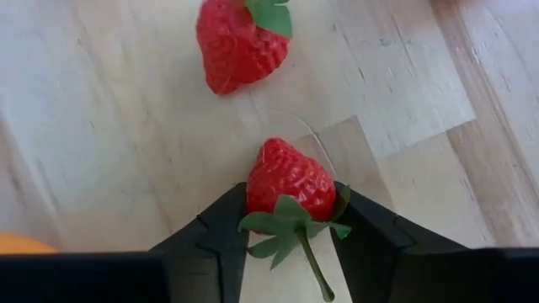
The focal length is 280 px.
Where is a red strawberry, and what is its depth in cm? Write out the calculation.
Location: (287, 173)
Edges: (250, 174), (332, 183)
Apparent size = √((332 - 250)² + (183 - 174)²) = 82 px
True size ≈ 2.7 cm
Depth = focal length · true size / apparent size = 280 · 2.7 / 82 = 9.2 cm
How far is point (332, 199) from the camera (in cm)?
8.9
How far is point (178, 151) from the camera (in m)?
0.11
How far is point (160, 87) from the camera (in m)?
0.11
